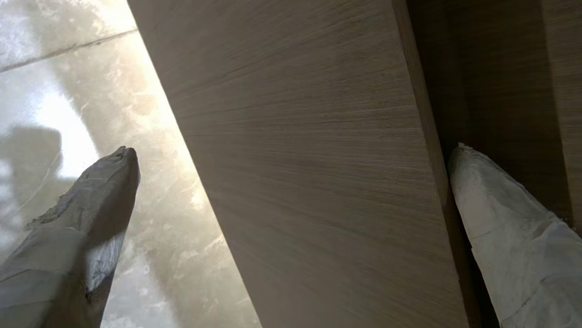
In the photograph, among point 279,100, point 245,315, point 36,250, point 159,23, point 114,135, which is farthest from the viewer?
point 245,315

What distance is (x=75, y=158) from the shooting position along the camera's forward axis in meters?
0.49

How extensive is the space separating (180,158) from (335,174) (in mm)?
431

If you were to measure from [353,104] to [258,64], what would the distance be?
62 mm

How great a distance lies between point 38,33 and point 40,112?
9.3 cm

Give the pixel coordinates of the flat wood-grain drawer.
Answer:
(320, 179)

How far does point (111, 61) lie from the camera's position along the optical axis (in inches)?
19.96

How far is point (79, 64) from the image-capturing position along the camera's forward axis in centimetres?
48.8

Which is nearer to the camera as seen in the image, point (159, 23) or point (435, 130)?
point (435, 130)

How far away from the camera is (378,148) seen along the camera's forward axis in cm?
13.7

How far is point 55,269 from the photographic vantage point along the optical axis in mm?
70

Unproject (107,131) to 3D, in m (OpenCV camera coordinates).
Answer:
(-0.239, -0.042, 0.508)

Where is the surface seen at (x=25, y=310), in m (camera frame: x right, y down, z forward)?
(-0.044, 0.024, 0.061)

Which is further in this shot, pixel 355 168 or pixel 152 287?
pixel 152 287

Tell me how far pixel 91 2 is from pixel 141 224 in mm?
290

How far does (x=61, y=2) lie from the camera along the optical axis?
47.6cm

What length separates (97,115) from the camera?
1.644 ft

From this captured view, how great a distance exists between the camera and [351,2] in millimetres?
123
